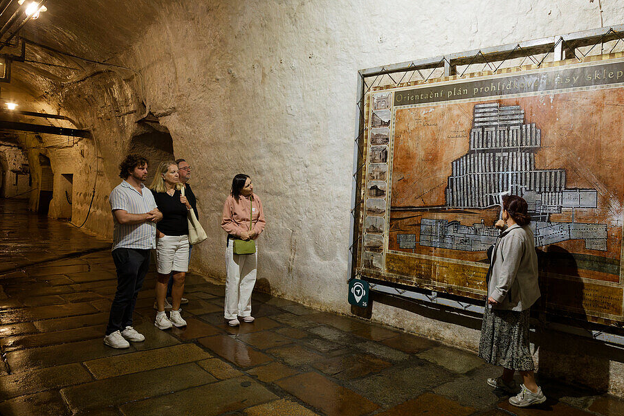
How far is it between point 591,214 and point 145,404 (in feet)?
10.8

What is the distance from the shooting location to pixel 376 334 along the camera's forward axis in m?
4.30

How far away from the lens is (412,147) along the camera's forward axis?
4156mm

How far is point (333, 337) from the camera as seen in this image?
4.20 m

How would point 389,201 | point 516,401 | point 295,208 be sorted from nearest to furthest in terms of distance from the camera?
point 516,401 < point 389,201 < point 295,208

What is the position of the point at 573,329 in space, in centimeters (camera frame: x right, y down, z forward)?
(192, 89, 317)

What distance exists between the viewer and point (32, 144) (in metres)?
17.6

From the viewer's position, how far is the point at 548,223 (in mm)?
3292

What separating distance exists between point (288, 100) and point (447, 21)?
2.29 metres

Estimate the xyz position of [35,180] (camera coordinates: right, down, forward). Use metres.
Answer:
(-11.59, -1.18, 18.82)

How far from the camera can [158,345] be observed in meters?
3.88

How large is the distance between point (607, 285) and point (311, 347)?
2.37 metres

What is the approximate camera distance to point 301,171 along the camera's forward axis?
5407 mm

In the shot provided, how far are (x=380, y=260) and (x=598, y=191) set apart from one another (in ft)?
6.61

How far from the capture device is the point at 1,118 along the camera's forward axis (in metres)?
17.1

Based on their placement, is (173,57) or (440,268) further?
(173,57)

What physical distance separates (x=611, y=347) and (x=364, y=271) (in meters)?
2.19

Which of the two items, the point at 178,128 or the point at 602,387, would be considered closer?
the point at 602,387

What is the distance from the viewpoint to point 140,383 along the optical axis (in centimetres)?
312

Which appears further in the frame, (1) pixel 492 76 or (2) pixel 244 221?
(2) pixel 244 221

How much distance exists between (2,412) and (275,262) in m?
3.43

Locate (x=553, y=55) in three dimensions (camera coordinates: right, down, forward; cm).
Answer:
(192, -121, 337)

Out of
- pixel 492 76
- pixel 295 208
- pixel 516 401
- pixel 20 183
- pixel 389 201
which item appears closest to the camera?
pixel 516 401
